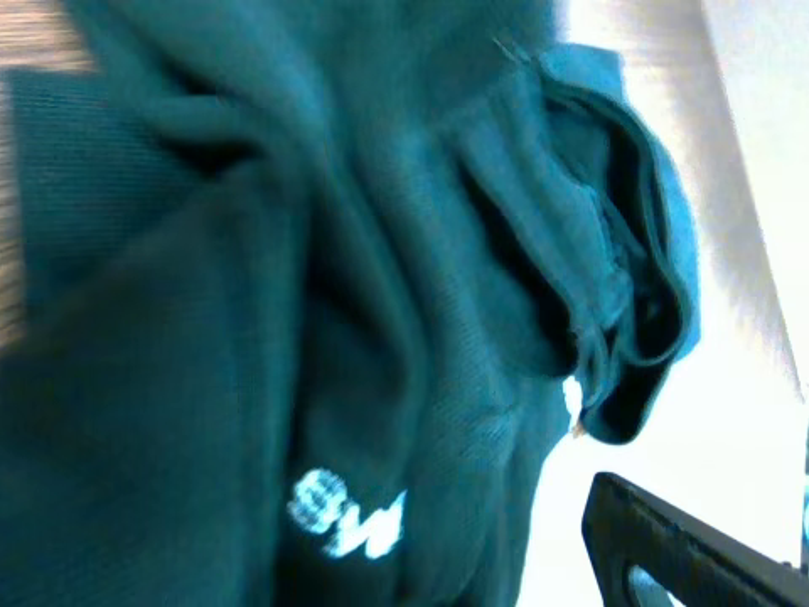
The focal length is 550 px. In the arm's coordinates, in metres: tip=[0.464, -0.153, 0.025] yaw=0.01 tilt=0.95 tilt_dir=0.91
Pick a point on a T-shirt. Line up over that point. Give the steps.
T-shirt: pixel (354, 225)
Spot straight below the gripper: (236, 487)
Offset right in the image ~ 0.031 m
Offset up in the image ~ 0.066 m
Image right, in the arm's axes = (cos(yaw), sin(yaw)) = (cos(0.01), sin(0.01)) = (1.000, 0.010)
Image up, in the arm's axes = (-sin(yaw), cos(yaw)) = (-0.010, 1.000)
Move = offset right * image right + offset up * image up = 0.031 * (1.000, 0.010) + 0.066 * (-0.010, 1.000) = (0.030, 0.066) m
New position = tip + move = (0.464, -0.153) + (0.030, 0.066) = (0.494, -0.087) m
Length of the move = sqrt(0.030**2 + 0.066**2) = 0.072 m
Lined up before moving (within 0.02 m)? 0.072 >= 0.02, so no
